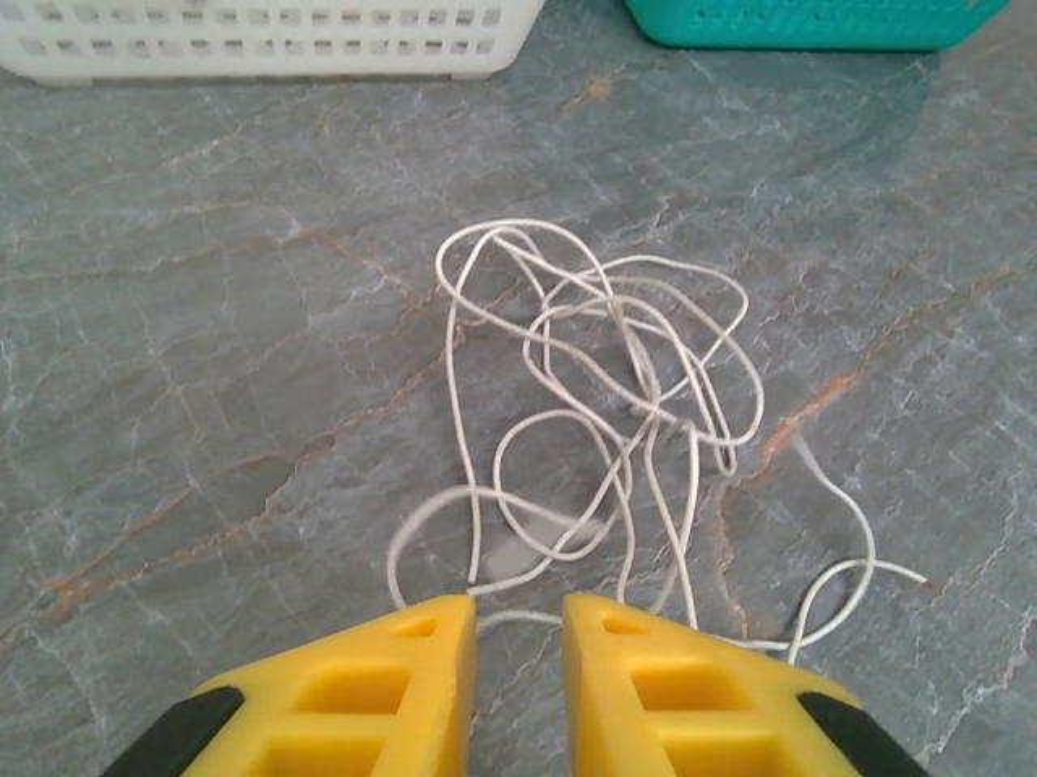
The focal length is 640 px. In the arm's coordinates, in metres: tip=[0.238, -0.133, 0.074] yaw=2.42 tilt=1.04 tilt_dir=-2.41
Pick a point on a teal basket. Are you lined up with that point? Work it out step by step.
Teal basket: at (859, 25)
Spot straight below the gripper: (468, 692)
Error right in the picture ≈ 0.184 m
Error up in the picture ≈ 0.304 m
Picture right, in the arm's axes = (cos(yaw), sin(yaw)) = (cos(2.42), sin(2.42)) = (-0.751, 0.661)
Picture up, in the arm's axes = (-sin(yaw), cos(yaw)) = (-0.661, -0.751)
Move = error right × picture right + error up × picture up = 0.184 × (-0.751, 0.661) + 0.304 × (-0.661, -0.751) = (-0.339, -0.107) m
Goal = tip + move = (0.238, -0.133) + (-0.339, -0.107) = (-0.101, -0.240) m
Length of the move = √((-0.339)² + (-0.107)²) = 0.355 m
Lined up (within 0.02 m)? 0.355 ≥ 0.02, so no
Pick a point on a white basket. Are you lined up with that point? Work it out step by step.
White basket: at (55, 41)
Spot straight below the gripper: (468, 692)
Error right in the picture ≈ -0.147 m
Error up in the picture ≈ 0.190 m
Picture right, in the arm's axes = (cos(yaw), sin(yaw)) = (cos(2.42), sin(2.42)) = (-0.751, 0.661)
Picture up, in the arm's axes = (-sin(yaw), cos(yaw)) = (-0.661, -0.751)
Move = error right × picture right + error up × picture up = -0.147 × (-0.751, 0.661) + 0.190 × (-0.661, -0.751) = (-0.015, -0.240) m
Goal = tip + move = (0.238, -0.133) + (-0.015, -0.240) = (0.223, -0.373) m
Length of the move = √((-0.015)² + (-0.240)²) = 0.240 m
Lined up (within 0.02 m)? 0.240 ≥ 0.02, so no
